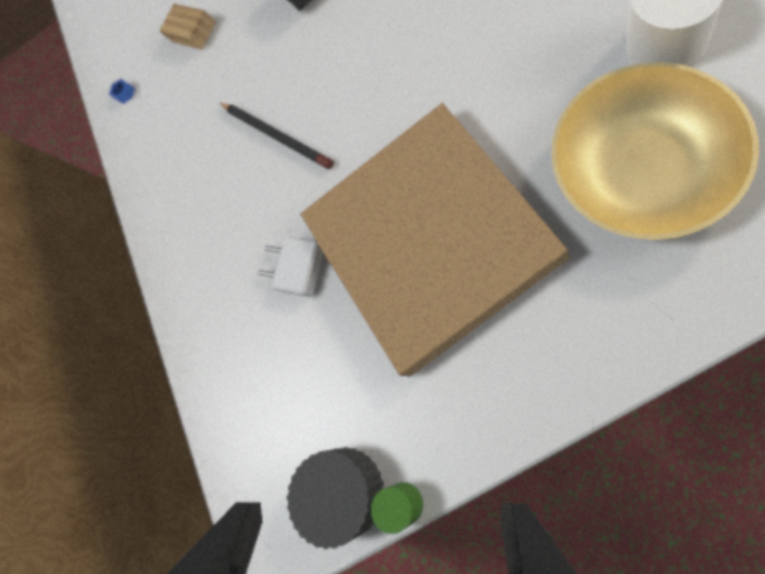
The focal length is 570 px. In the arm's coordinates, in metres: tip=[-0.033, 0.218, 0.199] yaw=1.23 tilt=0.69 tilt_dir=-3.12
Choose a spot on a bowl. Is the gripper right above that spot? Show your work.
Bowl: pixel (655, 150)
Where the gripper would land if lowered straight down: (517, 439)
Error right in the picture ≈ 0.099 m
Error up in the picture ≈ 0.178 m
Picture right, in the arm's axes = (cos(yaw), sin(yaw)) = (cos(1.23), sin(1.23)) = (0.334, 0.942)
Picture up, in the arm's axes = (-sin(yaw), cos(yaw)) = (-0.942, 0.334)
Move = error right · picture right + error up · picture up = 0.099 · (0.334, 0.942) + 0.178 · (-0.942, 0.334) = (-0.135, 0.153) m
New position = tip + move = (-0.033, 0.218) + (-0.135, 0.153) = (-0.168, 0.371) m
Length of the move = √((-0.135)² + 0.153²) = 0.204 m
Lined up (within 0.02 m)? 0.204 ≥ 0.02, so no
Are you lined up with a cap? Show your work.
Cap: pixel (333, 497)
Where the gripper would land if lowered straight down: (517, 439)
Error right in the picture ≈ -0.109 m
Error up in the picture ≈ -0.033 m
Picture right, in the arm's axes = (cos(yaw), sin(yaw)) = (cos(1.23), sin(1.23)) = (0.334, 0.942)
Picture up, in the arm's axes = (-sin(yaw), cos(yaw)) = (-0.942, 0.334)
Move = error right · picture right + error up · picture up = -0.109 · (0.334, 0.942) + (-0.033) · (-0.942, 0.334) = (-0.005, -0.114) m
New position = tip + move = (-0.033, 0.218) + (-0.005, -0.114) = (-0.038, 0.104) m
Length of the move = √((-0.005)² + (-0.114)²) = 0.114 m
Lined up (within 0.02 m)? 0.114 ≥ 0.02, so no
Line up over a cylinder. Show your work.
Cylinder: pixel (397, 507)
Where the gripper would land if lowered straight down: (517, 439)
Error right in the picture ≈ -0.070 m
Error up in the picture ≈ -0.037 m
Picture right, in the arm's axes = (cos(yaw), sin(yaw)) = (cos(1.23), sin(1.23)) = (0.334, 0.942)
Picture up, in the arm's axes = (-sin(yaw), cos(yaw)) = (-0.942, 0.334)
Move = error right · picture right + error up · picture up = -0.070 · (0.334, 0.942) + (-0.037) · (-0.942, 0.334) = (0.011, -0.078) m
New position = tip + move = (-0.033, 0.218) + (0.011, -0.078) = (-0.022, 0.140) m
Length of the move = √(0.011² + (-0.078)²) = 0.079 m
Lined up already (within 0.02 m)? 0.079 ≥ 0.02, so no
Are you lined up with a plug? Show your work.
Plug: pixel (296, 266)
Where the gripper would land if lowered straight down: (517, 439)
Error right in the picture ≈ -0.151 m
Error up in the picture ≈ 0.115 m
Picture right, in the arm's axes = (cos(yaw), sin(yaw)) = (cos(1.23), sin(1.23)) = (0.334, 0.942)
Picture up, in the arm's axes = (-sin(yaw), cos(yaw)) = (-0.942, 0.334)
Move = error right · picture right + error up · picture up = -0.151 · (0.334, 0.942) + 0.115 · (-0.942, 0.334) = (-0.159, -0.104) m
New position = tip + move = (-0.033, 0.218) + (-0.159, -0.104) = (-0.192, 0.114) m
Length of the move = √((-0.159)² + (-0.104)²) = 0.190 m
Lined up (within 0.02 m)? 0.190 ≥ 0.02, so no
